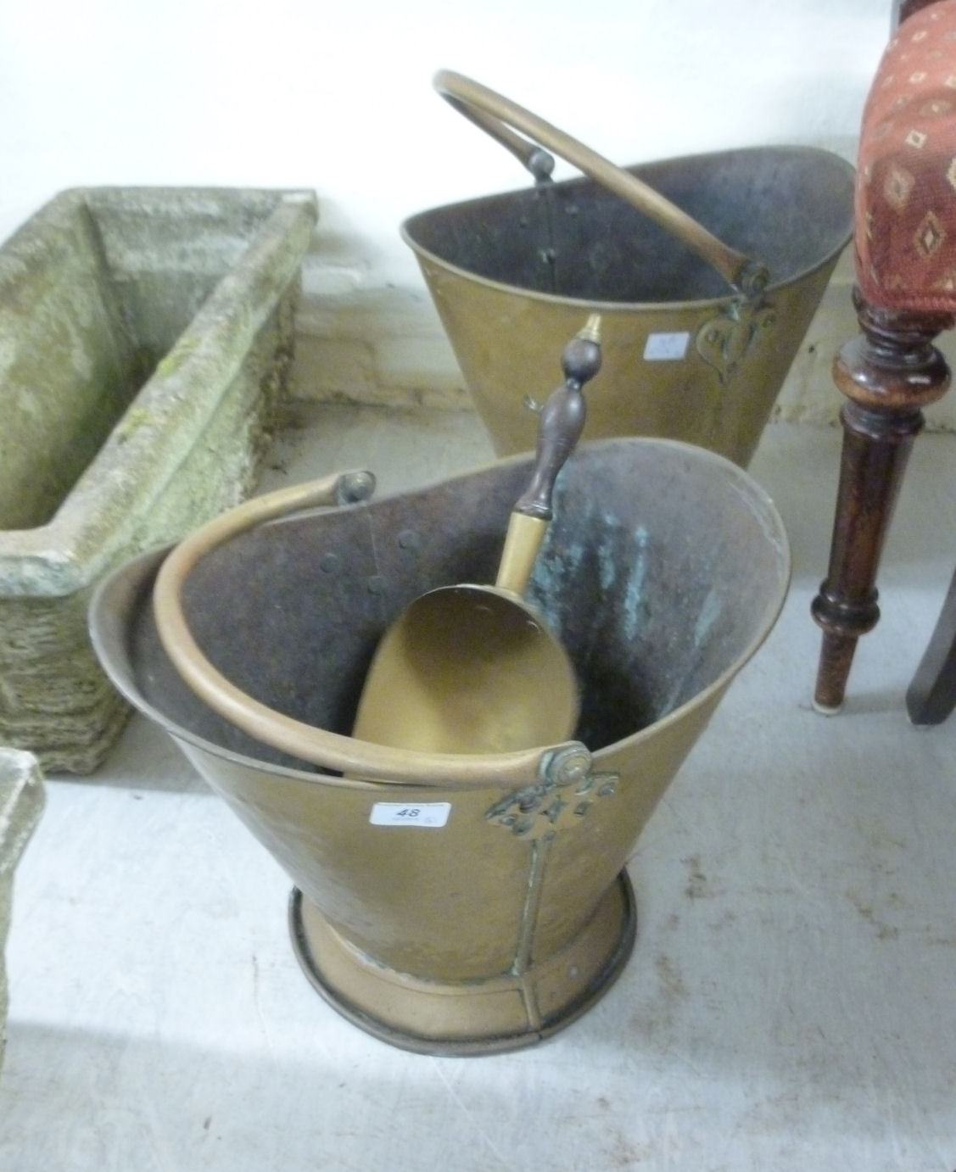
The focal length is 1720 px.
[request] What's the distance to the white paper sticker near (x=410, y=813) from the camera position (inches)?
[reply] 39.7
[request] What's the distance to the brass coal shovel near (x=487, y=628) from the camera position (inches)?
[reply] 49.7
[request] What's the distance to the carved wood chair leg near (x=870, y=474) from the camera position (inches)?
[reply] 50.8
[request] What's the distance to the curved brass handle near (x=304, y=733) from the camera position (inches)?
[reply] 38.0
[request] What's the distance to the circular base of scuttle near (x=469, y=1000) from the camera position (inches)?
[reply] 48.3
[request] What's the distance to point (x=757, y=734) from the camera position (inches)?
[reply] 57.4
